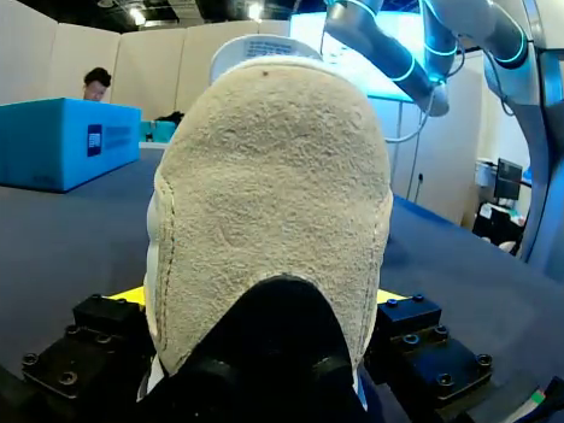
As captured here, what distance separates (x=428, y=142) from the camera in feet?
7.03

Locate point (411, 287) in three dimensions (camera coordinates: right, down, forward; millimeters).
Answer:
(111, 67, 192)

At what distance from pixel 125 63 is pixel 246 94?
297.6cm

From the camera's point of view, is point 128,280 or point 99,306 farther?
point 128,280

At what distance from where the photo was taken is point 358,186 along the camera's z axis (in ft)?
0.22

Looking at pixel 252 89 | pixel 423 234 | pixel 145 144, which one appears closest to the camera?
pixel 252 89

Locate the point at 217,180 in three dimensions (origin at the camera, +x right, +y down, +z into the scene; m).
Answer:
(-0.015, -0.007, 0.060)

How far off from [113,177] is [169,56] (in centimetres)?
232.0

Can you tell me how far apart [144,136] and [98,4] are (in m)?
4.67

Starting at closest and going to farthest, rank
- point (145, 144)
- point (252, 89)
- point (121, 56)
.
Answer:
point (252, 89)
point (145, 144)
point (121, 56)

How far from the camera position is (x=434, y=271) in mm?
219

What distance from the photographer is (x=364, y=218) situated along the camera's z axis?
67mm

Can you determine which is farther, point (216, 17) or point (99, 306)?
point (216, 17)

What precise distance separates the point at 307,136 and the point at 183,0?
553.6cm

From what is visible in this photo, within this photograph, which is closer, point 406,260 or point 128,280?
point 128,280

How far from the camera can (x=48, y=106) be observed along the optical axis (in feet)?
0.73

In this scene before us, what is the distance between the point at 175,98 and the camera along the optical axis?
6.994 feet

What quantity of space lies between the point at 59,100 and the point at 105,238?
22.8cm

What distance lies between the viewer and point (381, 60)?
457 mm

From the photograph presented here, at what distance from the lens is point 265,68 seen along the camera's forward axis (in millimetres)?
59

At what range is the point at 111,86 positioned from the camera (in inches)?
81.36

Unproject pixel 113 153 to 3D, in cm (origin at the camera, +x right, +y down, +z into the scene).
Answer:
(-34.9, -11.4, 43.7)

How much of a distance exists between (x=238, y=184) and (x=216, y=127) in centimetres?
1.6
